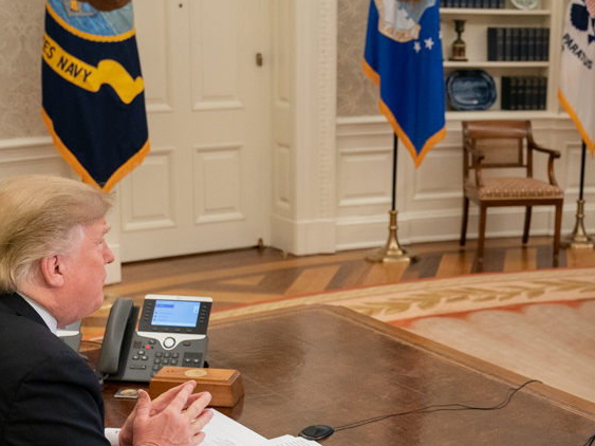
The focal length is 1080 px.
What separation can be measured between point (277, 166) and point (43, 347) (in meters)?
5.60

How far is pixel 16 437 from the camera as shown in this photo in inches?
67.6

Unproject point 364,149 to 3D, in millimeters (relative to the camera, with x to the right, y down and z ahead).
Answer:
(451, -495, 7308)

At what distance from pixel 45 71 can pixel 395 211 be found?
92.0 inches

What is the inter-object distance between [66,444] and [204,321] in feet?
3.13

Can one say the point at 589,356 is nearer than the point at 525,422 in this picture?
No

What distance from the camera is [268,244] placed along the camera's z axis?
7.46 m

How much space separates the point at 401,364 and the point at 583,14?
16.3 feet

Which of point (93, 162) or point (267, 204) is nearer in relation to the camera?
point (93, 162)

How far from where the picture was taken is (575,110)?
7.13 m

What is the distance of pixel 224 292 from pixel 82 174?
1009 millimetres

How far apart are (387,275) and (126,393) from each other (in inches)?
167

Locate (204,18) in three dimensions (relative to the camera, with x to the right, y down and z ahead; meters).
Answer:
(-0.57, -1.28, 6.98)

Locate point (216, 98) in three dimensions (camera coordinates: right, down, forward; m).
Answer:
(-0.51, -0.80, 7.11)

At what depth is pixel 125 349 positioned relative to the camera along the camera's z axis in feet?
8.50

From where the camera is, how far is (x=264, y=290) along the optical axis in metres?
6.30

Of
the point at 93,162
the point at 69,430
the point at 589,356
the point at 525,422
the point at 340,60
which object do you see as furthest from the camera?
the point at 340,60

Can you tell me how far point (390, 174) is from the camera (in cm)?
743

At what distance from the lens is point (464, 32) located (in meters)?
7.58

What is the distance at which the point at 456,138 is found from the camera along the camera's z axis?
24.6ft

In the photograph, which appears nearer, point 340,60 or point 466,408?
point 466,408

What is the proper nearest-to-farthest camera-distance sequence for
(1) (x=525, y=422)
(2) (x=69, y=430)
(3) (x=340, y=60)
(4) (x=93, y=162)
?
(2) (x=69, y=430), (1) (x=525, y=422), (4) (x=93, y=162), (3) (x=340, y=60)

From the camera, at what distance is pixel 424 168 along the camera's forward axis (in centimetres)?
750
